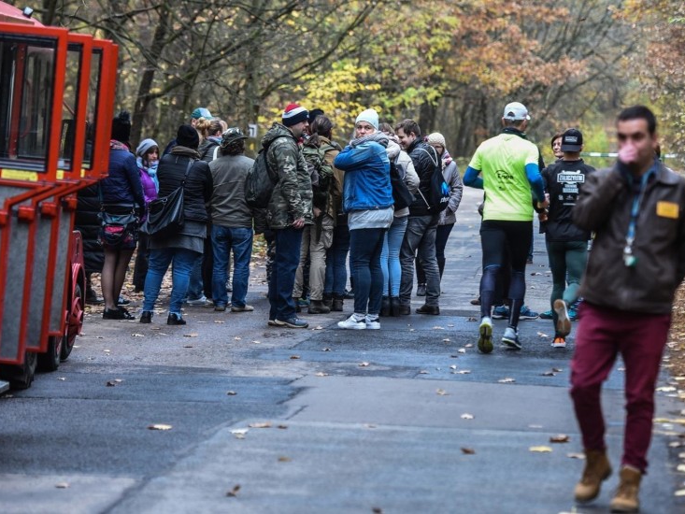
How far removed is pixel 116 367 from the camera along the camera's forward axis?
63.8 ft

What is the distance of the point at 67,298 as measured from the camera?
61.6ft

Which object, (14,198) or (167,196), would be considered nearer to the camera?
(14,198)

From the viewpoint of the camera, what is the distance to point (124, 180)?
82.7ft

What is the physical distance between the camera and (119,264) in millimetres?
25702

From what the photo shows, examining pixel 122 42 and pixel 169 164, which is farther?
pixel 122 42

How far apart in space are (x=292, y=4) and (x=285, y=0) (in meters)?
8.08

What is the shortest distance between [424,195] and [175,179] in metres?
2.95

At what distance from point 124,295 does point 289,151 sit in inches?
316

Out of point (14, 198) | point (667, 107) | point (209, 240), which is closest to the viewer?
point (14, 198)

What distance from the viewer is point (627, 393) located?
11363mm

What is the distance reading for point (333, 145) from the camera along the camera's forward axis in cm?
2637

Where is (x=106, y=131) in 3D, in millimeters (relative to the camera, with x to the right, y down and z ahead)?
(-1662, -884, 17330)

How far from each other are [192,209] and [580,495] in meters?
13.9

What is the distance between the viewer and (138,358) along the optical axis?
804 inches

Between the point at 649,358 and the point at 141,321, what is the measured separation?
46.1ft

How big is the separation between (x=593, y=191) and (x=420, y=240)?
50.9ft

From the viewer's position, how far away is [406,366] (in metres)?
19.5

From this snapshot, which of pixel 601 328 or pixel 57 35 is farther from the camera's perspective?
pixel 57 35

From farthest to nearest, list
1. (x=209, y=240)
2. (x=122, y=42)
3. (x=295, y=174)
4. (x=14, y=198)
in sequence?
(x=122, y=42) → (x=209, y=240) → (x=295, y=174) → (x=14, y=198)

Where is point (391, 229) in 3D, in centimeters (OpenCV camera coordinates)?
(51, -29, 2580)

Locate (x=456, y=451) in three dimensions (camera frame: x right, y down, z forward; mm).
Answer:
(624, 1066, 13488)

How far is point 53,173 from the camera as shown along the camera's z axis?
13969 millimetres
